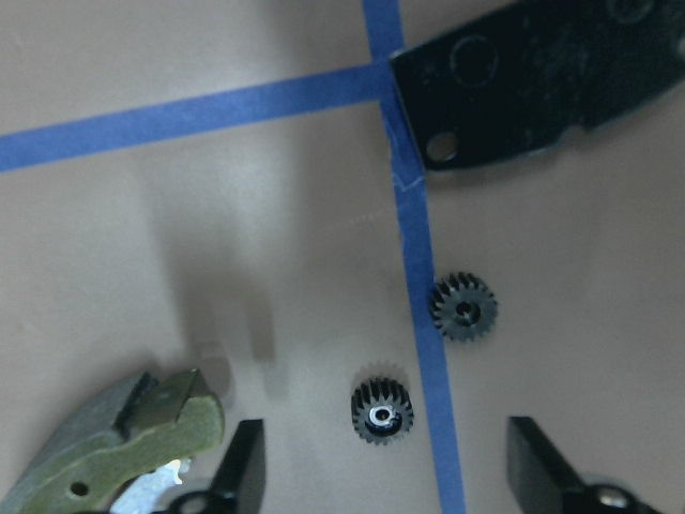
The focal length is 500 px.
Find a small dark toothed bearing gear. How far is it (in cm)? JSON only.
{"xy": [381, 404], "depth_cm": 17.3}
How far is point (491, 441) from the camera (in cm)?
19.3
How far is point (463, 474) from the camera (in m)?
0.197
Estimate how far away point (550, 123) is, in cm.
14.4
